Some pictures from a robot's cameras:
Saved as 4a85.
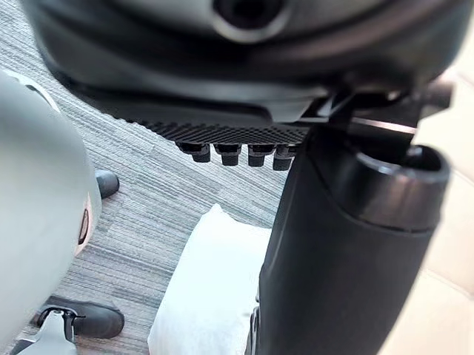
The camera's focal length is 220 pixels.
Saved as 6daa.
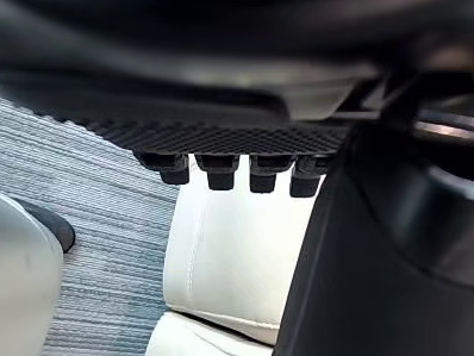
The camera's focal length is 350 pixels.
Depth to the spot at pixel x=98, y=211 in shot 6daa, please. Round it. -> 22 inches
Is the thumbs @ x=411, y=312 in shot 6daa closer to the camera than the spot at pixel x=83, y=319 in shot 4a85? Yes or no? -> Yes
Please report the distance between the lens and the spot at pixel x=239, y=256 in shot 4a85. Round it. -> 14 inches
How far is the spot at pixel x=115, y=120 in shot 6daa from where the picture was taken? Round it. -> 3 inches
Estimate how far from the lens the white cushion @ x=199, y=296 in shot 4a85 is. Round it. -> 15 inches
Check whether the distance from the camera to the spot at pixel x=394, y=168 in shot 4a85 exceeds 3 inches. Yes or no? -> No
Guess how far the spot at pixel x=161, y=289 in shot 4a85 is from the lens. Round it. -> 21 inches
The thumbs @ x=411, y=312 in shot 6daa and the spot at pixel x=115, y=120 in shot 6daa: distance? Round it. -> 2 inches
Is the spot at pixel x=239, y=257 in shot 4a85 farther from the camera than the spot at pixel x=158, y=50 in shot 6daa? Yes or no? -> Yes
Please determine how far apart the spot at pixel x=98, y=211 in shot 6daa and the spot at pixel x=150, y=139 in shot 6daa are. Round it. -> 20 inches
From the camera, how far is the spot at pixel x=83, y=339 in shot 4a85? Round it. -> 19 inches
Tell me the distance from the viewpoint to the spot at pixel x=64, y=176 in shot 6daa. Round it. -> 21 inches
